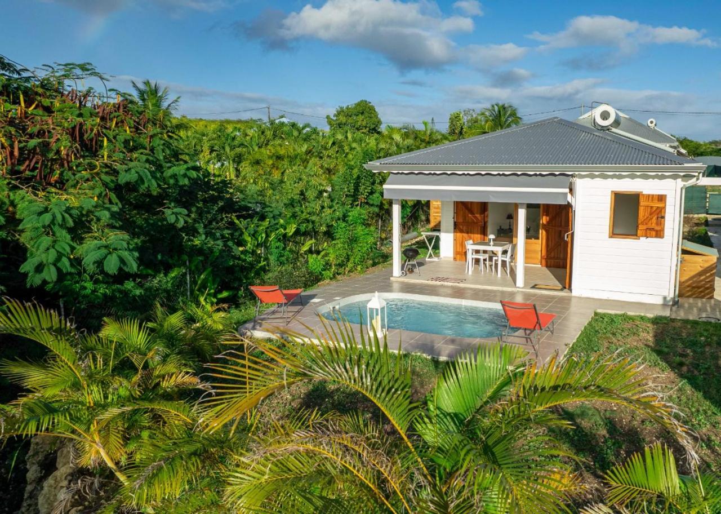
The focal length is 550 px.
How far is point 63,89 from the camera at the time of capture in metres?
11.3

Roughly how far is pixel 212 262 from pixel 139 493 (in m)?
9.54

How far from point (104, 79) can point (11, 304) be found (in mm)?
7176

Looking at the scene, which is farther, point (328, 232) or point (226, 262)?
point (328, 232)

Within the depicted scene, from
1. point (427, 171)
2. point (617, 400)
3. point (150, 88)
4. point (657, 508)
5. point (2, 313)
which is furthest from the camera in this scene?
point (150, 88)

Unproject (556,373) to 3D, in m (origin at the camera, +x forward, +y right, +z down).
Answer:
(4.37, 1.55, 0.92)

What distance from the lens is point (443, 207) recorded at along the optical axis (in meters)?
20.1

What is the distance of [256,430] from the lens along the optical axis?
18.7 feet

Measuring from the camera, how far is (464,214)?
2000 cm

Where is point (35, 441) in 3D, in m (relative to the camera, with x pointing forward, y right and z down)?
(7.39, -4.36, 2.47)

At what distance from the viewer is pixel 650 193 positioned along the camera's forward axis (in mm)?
13258

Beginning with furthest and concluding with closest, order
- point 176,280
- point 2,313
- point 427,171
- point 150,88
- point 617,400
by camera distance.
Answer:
1. point 150,88
2. point 427,171
3. point 176,280
4. point 2,313
5. point 617,400

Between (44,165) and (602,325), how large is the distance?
1156 cm

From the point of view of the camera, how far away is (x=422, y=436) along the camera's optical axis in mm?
4520

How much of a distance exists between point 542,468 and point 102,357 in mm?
5002

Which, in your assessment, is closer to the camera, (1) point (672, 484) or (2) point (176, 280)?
(1) point (672, 484)

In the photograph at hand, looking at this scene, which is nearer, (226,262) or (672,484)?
(672,484)

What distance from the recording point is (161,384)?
622 cm

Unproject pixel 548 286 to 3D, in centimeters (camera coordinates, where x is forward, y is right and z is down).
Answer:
(1548, 528, 83)

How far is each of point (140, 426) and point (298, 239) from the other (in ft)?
37.7

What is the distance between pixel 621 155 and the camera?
13.9 m

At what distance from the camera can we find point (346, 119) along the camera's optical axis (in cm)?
5816

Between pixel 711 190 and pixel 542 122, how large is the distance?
3542cm
